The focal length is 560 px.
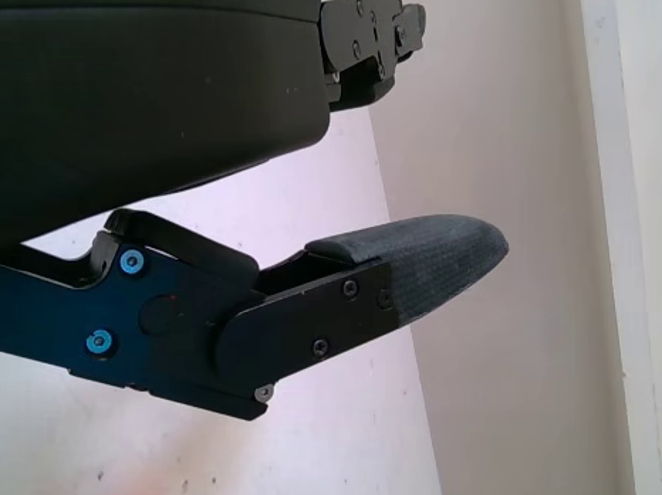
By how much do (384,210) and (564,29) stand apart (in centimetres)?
19.7

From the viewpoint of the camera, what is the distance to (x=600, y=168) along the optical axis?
429mm

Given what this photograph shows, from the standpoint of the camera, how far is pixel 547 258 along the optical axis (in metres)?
0.51

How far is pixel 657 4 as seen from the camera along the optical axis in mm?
429

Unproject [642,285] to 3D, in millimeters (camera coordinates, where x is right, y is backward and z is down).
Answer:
(245, -459, 31)

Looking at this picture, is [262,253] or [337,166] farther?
[337,166]

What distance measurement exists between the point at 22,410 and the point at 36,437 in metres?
0.01

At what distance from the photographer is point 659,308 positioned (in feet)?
1.71

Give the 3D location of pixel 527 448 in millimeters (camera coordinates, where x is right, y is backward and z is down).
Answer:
(202, -588, 209)

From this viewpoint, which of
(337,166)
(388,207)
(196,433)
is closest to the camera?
(196,433)

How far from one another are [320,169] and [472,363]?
0.28 metres

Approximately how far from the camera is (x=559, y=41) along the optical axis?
1.434ft

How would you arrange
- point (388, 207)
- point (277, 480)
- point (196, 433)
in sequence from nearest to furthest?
point (196, 433) → point (277, 480) → point (388, 207)

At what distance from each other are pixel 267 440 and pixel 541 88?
34.0 cm

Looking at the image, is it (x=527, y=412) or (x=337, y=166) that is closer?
(x=337, y=166)

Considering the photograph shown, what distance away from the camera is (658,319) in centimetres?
52.6

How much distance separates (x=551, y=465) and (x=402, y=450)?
0.18 metres

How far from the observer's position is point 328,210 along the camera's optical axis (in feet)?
1.30

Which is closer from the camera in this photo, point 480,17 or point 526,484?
point 480,17

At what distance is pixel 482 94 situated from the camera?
0.46m

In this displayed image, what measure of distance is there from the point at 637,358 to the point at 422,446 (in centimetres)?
21.7

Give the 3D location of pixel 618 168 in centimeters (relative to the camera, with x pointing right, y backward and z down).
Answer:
(20.8, -42.4, -5.7)

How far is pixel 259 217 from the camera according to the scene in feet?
1.01
